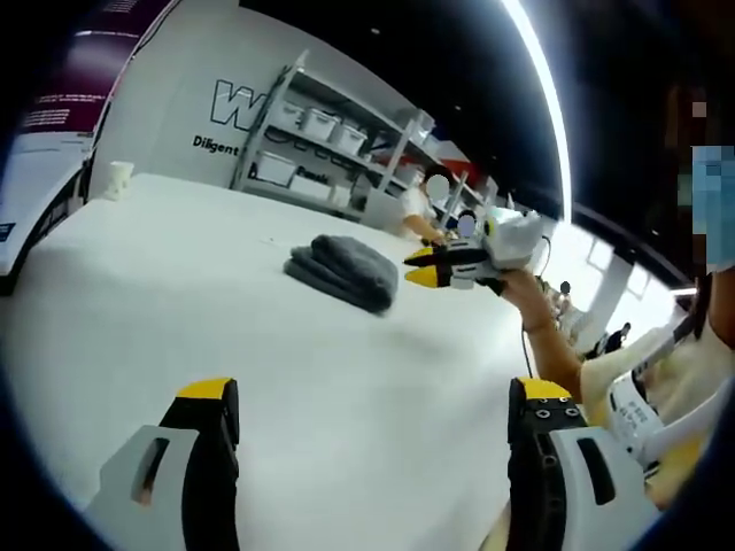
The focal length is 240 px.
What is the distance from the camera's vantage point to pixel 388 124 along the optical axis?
2.39 m

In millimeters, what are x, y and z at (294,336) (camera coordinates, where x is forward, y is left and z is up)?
(255, 86, -67)

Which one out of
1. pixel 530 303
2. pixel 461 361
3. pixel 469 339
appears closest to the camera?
pixel 530 303

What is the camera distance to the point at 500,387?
31.3cm

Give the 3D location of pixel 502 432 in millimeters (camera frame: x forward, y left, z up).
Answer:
(214, -155, -186)

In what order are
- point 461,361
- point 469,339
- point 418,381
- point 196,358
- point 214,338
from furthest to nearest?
point 469,339
point 461,361
point 418,381
point 214,338
point 196,358

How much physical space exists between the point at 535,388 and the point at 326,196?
2.79 meters

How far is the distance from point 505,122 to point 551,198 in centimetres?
257.2

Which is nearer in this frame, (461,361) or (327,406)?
(327,406)

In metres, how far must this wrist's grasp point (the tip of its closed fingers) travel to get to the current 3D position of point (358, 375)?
0.13

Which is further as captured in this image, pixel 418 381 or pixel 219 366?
pixel 418 381

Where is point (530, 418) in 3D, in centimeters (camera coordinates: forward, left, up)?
(7.0, -6.3, -5.7)

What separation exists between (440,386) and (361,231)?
3.302 feet

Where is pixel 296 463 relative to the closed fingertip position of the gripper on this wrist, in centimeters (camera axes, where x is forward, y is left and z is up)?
(-0.2, 4.8, -7.5)

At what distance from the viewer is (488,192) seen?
16.089ft

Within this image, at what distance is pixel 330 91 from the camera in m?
1.88

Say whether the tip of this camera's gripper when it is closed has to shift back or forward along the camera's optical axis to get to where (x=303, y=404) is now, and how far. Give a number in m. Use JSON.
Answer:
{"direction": "forward", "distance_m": 0.051}

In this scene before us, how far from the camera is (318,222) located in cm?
95.9

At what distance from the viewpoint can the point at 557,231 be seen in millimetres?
4491

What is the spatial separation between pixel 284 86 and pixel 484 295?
2161 millimetres

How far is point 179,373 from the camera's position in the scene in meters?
0.14

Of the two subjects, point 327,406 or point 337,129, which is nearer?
point 327,406

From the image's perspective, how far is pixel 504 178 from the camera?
468.4 centimetres

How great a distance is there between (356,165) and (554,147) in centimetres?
312.0

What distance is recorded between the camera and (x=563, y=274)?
4.32 meters

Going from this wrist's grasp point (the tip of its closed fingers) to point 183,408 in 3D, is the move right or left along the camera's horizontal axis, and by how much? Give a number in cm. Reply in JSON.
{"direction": "left", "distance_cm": 7.2}

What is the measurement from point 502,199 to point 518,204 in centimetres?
47.4
